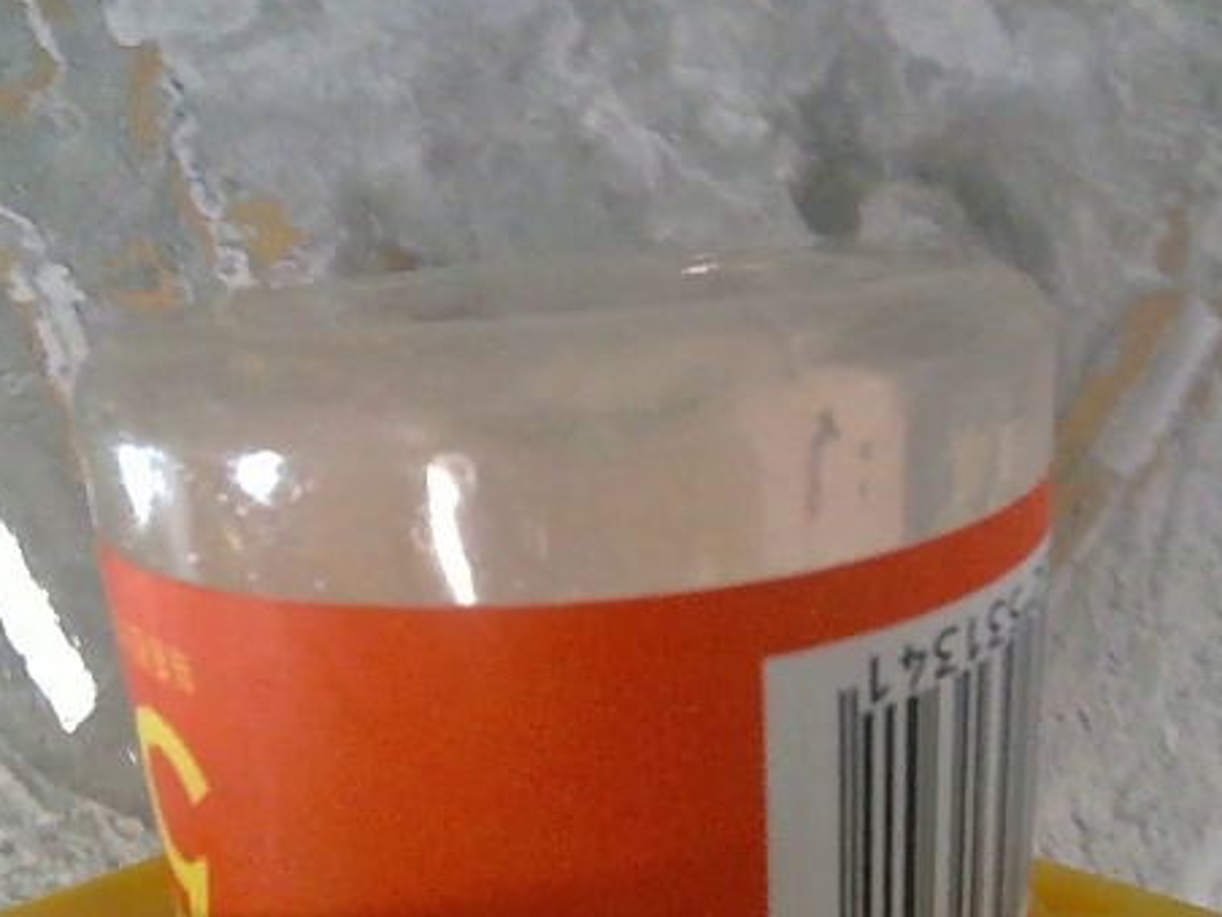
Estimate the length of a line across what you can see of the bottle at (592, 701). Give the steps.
Actual size: about 5.4 cm
Endpoints: (133, 701), (1034, 701)
Size in the image = 1034 - 133 = 901 px
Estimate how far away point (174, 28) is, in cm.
9.4
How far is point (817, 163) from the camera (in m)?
0.10
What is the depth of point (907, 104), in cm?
10.3
